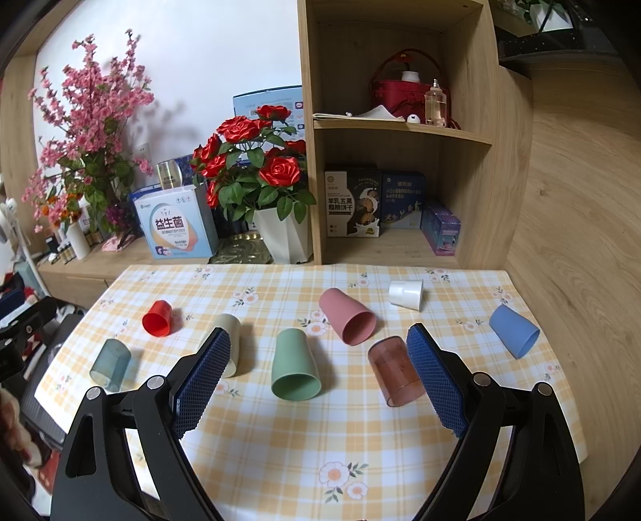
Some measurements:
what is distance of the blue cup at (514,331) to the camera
about 13.5 inches
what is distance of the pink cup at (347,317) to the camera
about 15.6 inches
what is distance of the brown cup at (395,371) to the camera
about 12.1 inches
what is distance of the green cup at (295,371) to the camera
about 12.2 inches
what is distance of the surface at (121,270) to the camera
about 29.8 inches
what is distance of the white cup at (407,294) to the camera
about 18.3 inches
